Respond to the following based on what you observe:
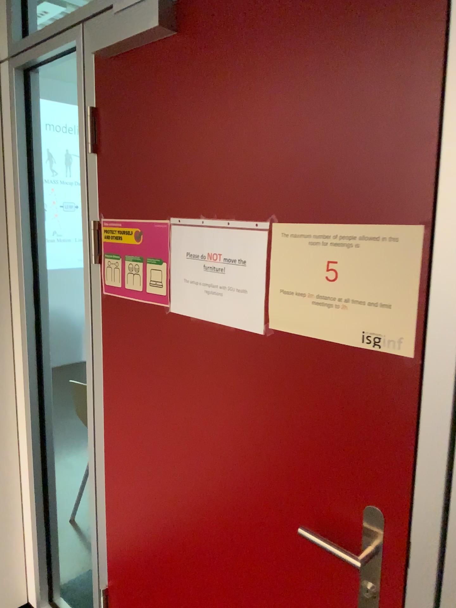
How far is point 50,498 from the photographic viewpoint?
1.99 metres

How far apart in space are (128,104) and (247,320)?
0.64 metres

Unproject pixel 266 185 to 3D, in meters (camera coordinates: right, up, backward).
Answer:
(0.08, 0.22, -0.99)

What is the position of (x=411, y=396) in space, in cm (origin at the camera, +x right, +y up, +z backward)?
(30, -16, -82)

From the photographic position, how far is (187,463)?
4.07ft

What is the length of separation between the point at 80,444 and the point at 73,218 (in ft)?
3.17

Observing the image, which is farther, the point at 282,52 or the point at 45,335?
the point at 45,335

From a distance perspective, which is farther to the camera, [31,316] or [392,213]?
[31,316]

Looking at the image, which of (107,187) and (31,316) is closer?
(107,187)

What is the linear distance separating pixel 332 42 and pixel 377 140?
0.19 m

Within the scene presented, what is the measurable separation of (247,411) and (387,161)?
1.89 feet

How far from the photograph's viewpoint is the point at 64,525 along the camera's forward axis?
7.17 ft

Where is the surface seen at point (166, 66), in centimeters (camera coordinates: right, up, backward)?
(-14, 52, -115)

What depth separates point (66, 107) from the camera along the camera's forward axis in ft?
6.02

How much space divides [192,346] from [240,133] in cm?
49

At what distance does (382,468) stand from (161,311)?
629 mm

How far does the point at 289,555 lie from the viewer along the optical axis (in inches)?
40.7

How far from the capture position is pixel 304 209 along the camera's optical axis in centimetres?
93

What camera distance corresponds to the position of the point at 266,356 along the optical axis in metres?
1.03

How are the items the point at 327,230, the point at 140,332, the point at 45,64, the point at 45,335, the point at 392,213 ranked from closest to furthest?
the point at 392,213 < the point at 327,230 < the point at 140,332 < the point at 45,64 < the point at 45,335

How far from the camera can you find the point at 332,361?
917 mm

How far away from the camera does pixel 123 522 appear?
1479 millimetres

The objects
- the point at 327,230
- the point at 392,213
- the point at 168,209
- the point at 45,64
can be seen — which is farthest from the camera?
the point at 45,64
